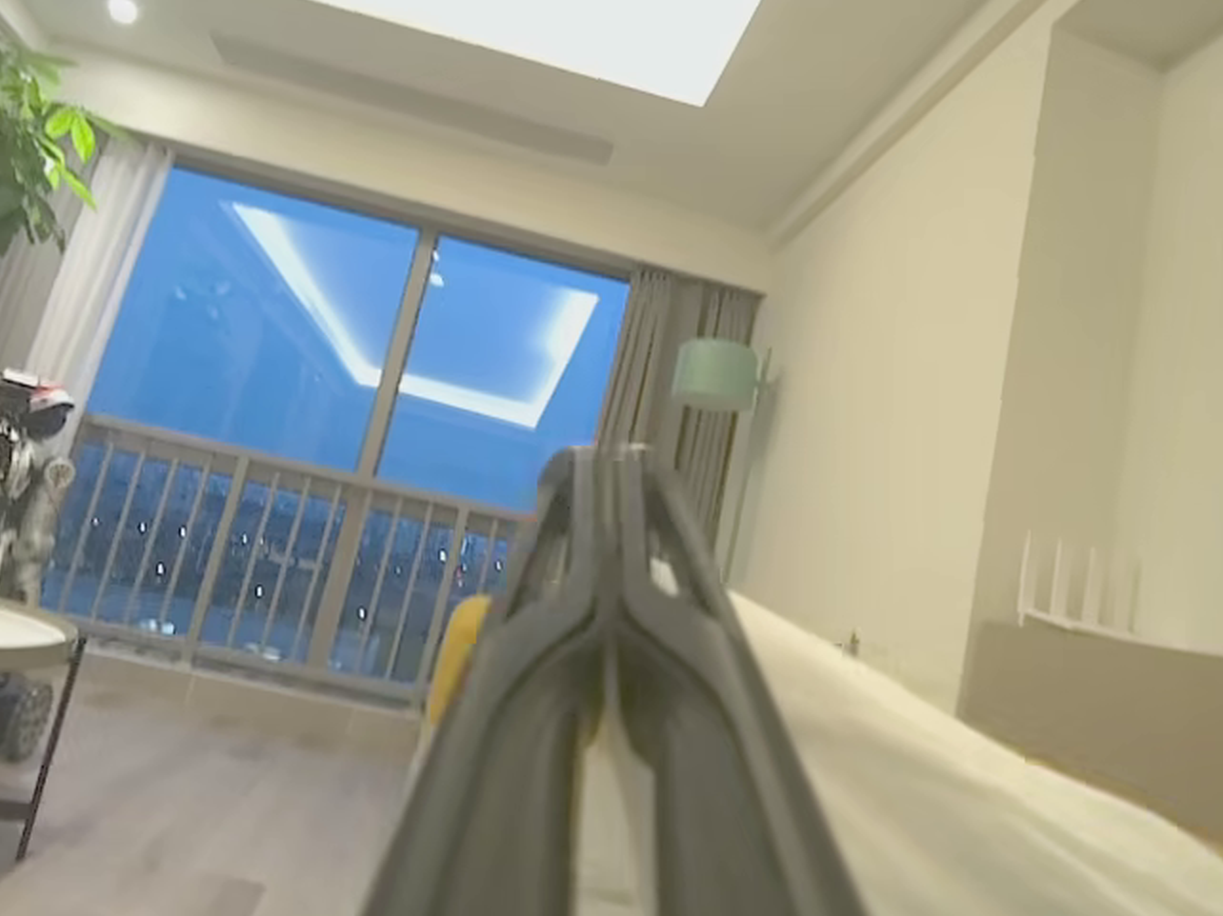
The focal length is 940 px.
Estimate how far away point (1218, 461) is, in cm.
151.9
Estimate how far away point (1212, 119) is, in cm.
178.1
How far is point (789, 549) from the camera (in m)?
2.638
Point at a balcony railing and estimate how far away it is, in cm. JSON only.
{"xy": [246, 560], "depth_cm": 316.9}
